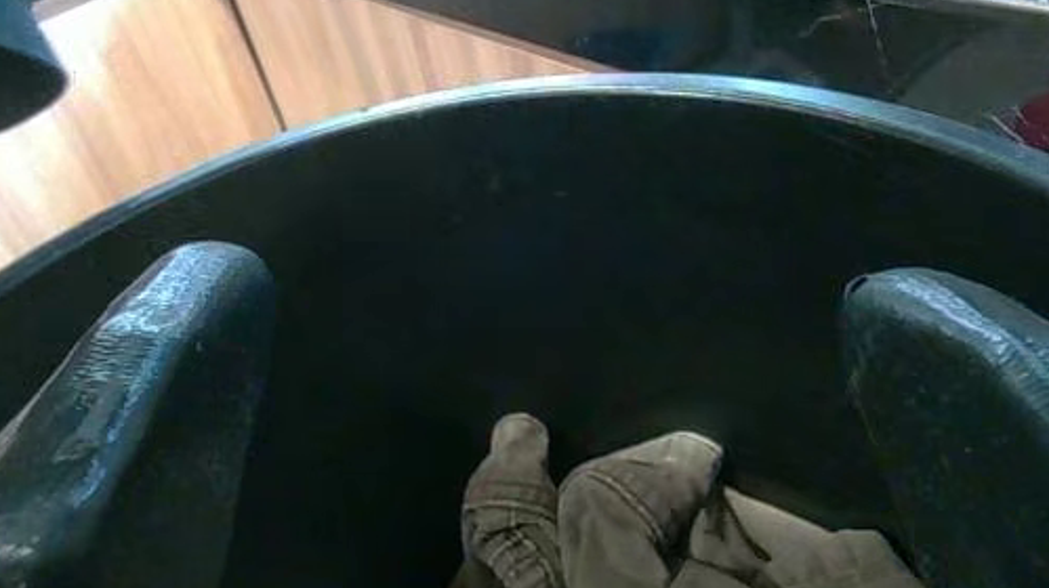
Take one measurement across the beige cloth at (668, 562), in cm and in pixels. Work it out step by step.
Actual size: about 13.7 cm
Endpoints: (469, 562), (900, 562)
Apparent size = 900 - 469 = 431 px
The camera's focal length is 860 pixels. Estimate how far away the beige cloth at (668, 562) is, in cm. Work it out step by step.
Distance from the camera = focal length * actual size / apparent size = 860 * 13.7 / 431 = 27.3 cm
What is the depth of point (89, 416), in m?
0.06
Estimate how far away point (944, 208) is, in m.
0.17
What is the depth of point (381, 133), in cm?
21.2
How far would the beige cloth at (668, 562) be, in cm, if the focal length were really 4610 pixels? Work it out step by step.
Distance from the camera = focal length * actual size / apparent size = 4610 * 13.7 / 431 = 146.5 cm
